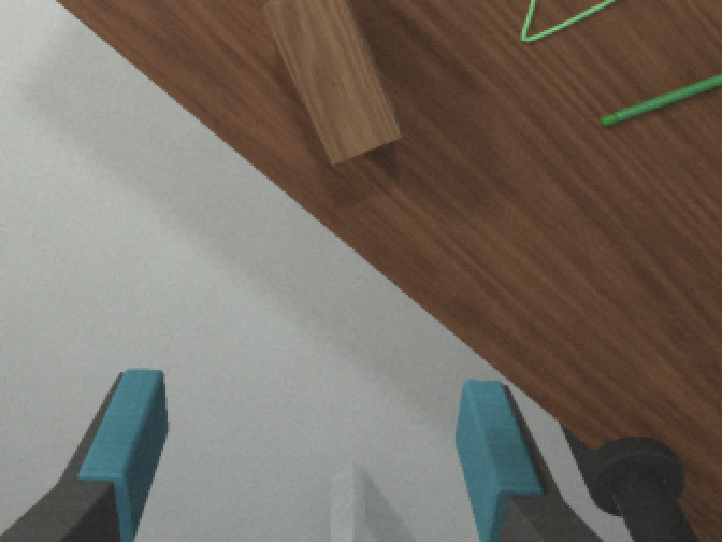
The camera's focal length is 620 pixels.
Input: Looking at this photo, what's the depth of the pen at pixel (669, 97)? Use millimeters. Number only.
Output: 471
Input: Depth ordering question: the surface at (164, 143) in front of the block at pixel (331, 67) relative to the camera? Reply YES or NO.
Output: NO
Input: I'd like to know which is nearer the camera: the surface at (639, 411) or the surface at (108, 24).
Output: surface at (108, 24)
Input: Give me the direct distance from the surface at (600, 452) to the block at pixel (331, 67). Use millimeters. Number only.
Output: 473
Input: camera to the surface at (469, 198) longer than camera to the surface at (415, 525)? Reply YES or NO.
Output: NO
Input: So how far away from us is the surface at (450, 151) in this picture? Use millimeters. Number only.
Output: 496
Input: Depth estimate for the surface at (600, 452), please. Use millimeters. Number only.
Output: 654
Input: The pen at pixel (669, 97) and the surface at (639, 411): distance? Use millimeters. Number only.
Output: 309
